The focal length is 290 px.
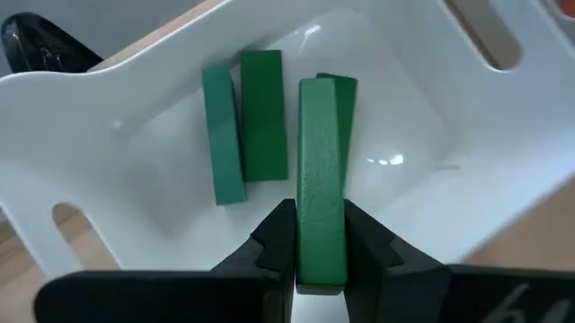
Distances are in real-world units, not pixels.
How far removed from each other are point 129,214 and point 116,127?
0.049 meters

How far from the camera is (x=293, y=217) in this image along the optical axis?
0.287 ft

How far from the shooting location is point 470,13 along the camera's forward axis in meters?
0.183

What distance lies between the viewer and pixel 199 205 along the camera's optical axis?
169mm

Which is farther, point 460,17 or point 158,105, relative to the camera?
point 460,17

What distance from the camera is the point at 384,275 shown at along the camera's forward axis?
0.060 metres

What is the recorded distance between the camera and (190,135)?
173 mm

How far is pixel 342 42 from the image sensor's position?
0.184 meters

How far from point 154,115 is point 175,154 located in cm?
2.6

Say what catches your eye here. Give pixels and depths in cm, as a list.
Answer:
- white tray [99, 81]: 12.1 cm
- green bar block [321, 135]: 9.4 cm

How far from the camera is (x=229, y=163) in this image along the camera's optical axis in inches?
5.98

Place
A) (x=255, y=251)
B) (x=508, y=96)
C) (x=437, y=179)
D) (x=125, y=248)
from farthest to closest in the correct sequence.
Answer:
1. (x=437, y=179)
2. (x=125, y=248)
3. (x=508, y=96)
4. (x=255, y=251)

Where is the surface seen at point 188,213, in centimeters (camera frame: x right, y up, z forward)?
(-5.9, -2.9, 16.9)

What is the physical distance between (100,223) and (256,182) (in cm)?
8.5

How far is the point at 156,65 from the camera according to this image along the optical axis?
135 mm

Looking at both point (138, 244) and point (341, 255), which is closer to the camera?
point (341, 255)

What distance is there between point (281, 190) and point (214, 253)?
0.173 ft

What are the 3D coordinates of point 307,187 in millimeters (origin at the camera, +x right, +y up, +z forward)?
(5, -7, 87)
